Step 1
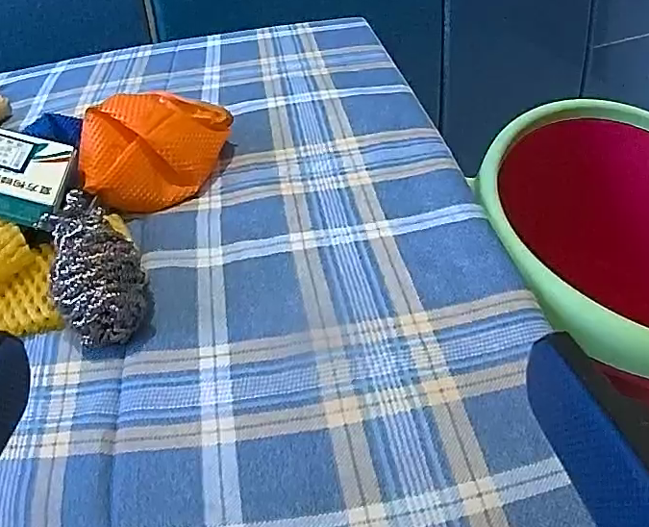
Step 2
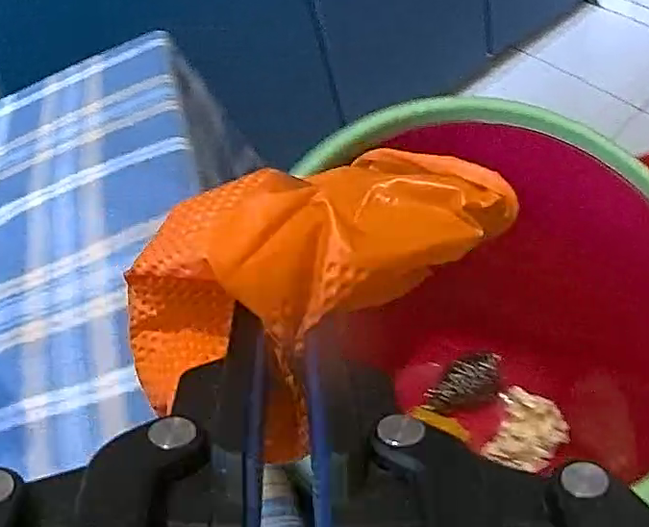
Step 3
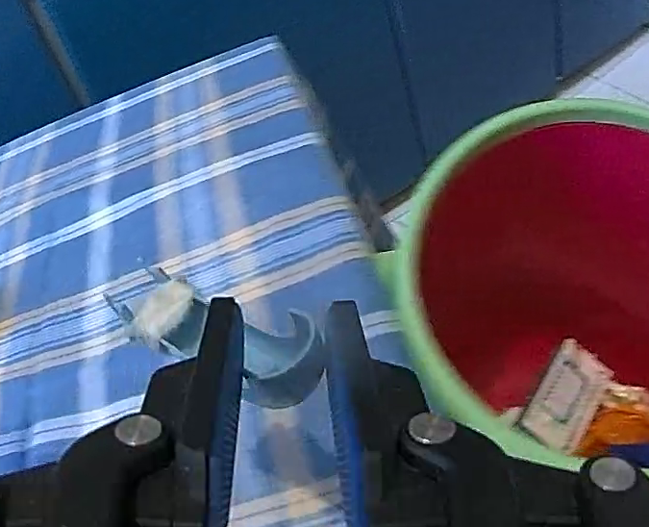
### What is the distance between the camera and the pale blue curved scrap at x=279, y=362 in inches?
5.4 inches

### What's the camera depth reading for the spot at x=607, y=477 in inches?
2.8 inches

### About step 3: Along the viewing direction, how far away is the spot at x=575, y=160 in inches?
13.8 inches

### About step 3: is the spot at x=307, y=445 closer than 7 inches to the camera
no

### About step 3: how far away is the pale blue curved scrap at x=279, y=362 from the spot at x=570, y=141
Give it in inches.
11.0 inches

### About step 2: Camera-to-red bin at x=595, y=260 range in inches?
13.7 inches

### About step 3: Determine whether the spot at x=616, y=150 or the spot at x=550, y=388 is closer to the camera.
the spot at x=616, y=150

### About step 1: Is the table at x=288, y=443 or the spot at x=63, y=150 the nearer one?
the table at x=288, y=443

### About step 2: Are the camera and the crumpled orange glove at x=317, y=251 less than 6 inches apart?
yes

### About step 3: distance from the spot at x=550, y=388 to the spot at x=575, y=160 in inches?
6.7 inches

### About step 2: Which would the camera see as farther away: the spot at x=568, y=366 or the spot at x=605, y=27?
the spot at x=605, y=27

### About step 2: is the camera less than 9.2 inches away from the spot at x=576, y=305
no

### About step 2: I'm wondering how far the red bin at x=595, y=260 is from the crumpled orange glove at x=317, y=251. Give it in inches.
11.6 inches

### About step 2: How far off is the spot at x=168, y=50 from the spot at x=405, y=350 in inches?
12.2 inches

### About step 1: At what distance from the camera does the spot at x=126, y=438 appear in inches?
8.5 inches

